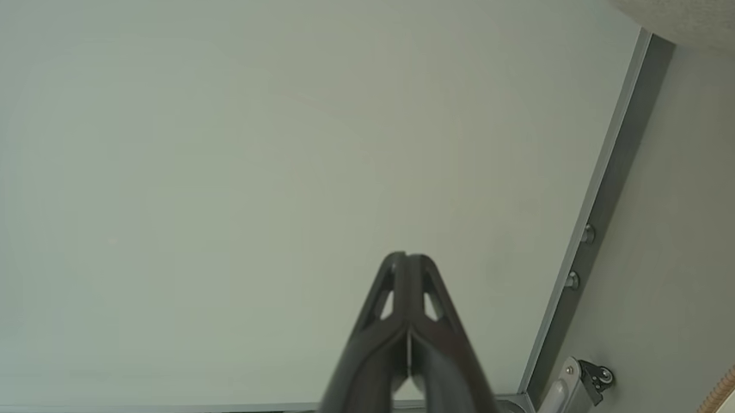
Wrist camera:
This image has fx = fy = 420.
The spot at pixel x=230, y=23 is at a depth of 55 centimeters.
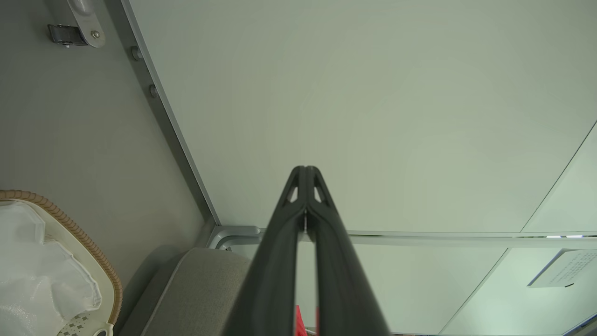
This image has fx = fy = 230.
The spot at pixel x=343, y=158 is at a depth of 67 centimeters.
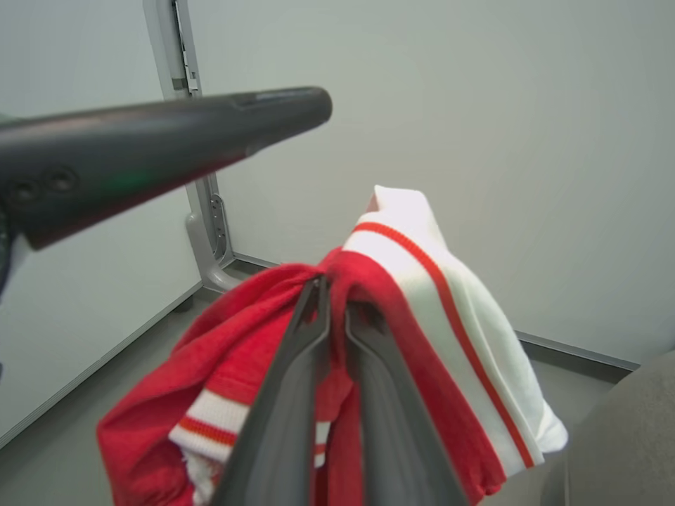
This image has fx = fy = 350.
The spot at pixel x=70, y=448 is at a depth of 54 centimeters.
